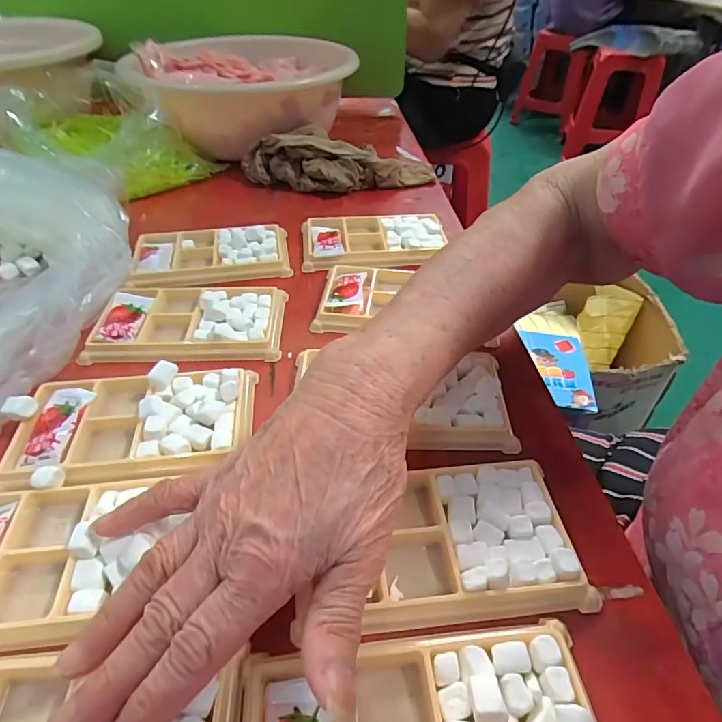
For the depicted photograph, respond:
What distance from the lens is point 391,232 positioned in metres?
0.450

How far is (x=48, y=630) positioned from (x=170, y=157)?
0.477 m

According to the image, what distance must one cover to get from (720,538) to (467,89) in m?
1.171

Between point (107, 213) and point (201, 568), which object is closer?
point (201, 568)

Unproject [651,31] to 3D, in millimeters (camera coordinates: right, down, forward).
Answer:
(1266, -1438, 2105)

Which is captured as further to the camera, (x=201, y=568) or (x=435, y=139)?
(x=435, y=139)

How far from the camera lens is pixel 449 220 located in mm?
498

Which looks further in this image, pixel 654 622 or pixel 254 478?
pixel 654 622

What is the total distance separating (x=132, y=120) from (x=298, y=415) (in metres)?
0.505

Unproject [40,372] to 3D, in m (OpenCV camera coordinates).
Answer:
(-0.211, 0.007, 0.319)

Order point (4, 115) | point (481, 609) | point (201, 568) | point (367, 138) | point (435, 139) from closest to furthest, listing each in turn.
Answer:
point (201, 568)
point (481, 609)
point (4, 115)
point (367, 138)
point (435, 139)

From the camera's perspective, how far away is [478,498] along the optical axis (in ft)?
0.821

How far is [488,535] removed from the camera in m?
0.236

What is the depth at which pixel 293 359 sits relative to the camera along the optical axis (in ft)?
1.126

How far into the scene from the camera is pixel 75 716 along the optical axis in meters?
0.169

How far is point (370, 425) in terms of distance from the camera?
0.201m

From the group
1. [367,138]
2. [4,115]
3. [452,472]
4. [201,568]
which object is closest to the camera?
[201,568]

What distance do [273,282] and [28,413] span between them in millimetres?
205

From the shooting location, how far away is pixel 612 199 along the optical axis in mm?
257

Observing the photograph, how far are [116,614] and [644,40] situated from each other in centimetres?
274.1

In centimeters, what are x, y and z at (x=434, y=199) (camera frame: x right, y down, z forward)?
(8.2, -18.0, 53.8)

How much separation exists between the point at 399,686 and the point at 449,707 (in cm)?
2.2

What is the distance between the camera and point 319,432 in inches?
7.82
